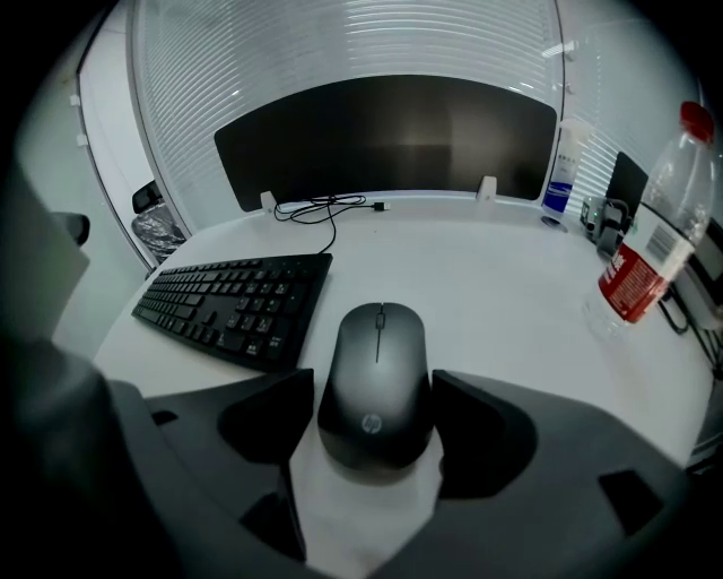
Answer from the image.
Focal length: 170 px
Question: depth of the spot at (x=384, y=145)
Roughly is fine. Spell it out.
Answer: Two hundred eighty-six millimetres.

Question: Is the spot at (x=340, y=201) nearer the camera than the spot at (x=385, y=311) is?
Answer: No.

Question: Along the viewing direction, how far away is the spot at (x=504, y=278)? Roughly is fine. Spell it out.
Answer: One hundred fifty-seven millimetres.

Question: quick q: the spot at (x=507, y=357) under 44 millimetres from the cam?
Answer: No.

Question: In this picture, how far from the camera is the spot at (x=350, y=234)? Roughly is fine. Spell it out.
Answer: Two hundred fifty-four millimetres.

Question: i need the depth for the spot at (x=276, y=224)
Roughly is fine. Spell it out.
Answer: Three hundred thirty-six millimetres.

Question: What is the true 3D distance from the spot at (x=385, y=311) to the spot at (x=340, y=201)? Roughly is fine. Spell it out.
Answer: Three hundred twenty-seven millimetres.

